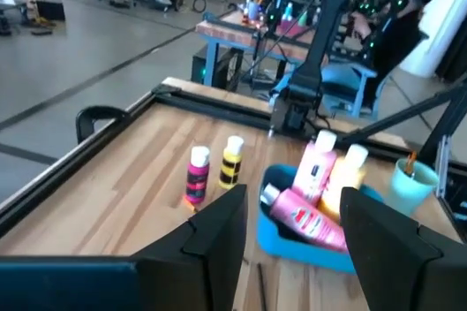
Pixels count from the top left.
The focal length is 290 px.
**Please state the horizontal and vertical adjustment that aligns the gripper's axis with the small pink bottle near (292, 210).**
Move the gripper 2.2 centimeters right and 16.6 centimeters down.

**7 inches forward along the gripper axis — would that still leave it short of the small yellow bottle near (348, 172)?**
yes

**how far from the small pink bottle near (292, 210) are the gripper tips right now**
It measures 31.8 centimeters.

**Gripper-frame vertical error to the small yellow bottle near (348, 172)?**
Move 11.4 centimeters down.

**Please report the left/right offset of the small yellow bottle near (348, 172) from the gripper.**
Probably 10.4 centimeters right.

